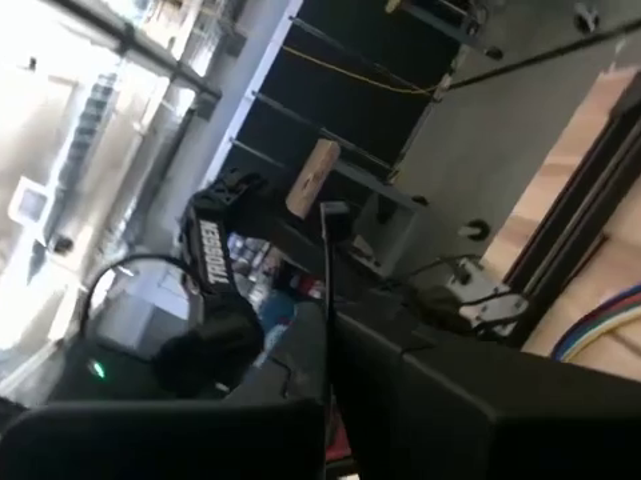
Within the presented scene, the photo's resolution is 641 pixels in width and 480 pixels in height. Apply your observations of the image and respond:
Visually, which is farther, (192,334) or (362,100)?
(362,100)

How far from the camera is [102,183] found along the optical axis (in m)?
4.19

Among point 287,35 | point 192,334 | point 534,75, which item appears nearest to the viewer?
point 192,334

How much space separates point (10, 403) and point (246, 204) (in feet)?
1.33

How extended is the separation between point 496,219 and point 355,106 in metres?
2.25

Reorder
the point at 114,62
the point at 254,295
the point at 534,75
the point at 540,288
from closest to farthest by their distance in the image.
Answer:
the point at 540,288
the point at 254,295
the point at 534,75
the point at 114,62

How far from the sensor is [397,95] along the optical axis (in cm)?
414.0

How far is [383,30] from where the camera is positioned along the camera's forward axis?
4.04 meters

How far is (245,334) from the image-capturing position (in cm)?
36.0

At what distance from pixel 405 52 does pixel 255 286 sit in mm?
2803

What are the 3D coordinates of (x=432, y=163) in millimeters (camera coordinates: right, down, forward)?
(899, -627, 3615)

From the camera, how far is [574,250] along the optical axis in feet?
1.67

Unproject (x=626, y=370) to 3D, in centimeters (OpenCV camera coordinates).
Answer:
(26.6, 11.4, 39.6)

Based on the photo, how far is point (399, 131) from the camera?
419.8cm

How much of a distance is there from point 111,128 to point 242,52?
4.982 ft

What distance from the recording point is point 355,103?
4160 millimetres

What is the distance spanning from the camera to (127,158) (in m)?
4.37

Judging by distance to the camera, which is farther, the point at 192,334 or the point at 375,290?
the point at 375,290

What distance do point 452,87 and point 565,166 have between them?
382.3cm

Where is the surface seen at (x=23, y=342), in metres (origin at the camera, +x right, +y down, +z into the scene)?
(-2.865, 0.985, 3.899)

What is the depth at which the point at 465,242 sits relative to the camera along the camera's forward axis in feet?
8.27

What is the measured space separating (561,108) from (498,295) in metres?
2.15

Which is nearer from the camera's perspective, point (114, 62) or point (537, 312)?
point (537, 312)
